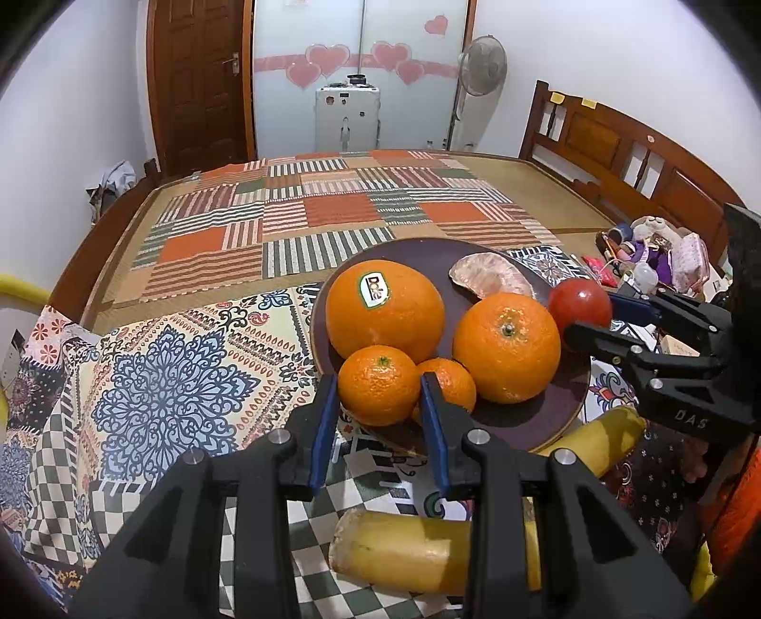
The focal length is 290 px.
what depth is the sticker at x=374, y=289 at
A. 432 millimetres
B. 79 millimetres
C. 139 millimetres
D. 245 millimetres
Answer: C. 139 millimetres
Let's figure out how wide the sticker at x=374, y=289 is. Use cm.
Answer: 1.4 centimetres
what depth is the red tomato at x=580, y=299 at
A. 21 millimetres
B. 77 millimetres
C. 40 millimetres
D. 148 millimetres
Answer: D. 148 millimetres
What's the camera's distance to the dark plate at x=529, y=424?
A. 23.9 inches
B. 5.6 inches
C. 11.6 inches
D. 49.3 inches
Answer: B. 5.6 inches
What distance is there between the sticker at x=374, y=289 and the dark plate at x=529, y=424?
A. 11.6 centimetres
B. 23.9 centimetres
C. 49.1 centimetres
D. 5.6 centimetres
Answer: A. 11.6 centimetres
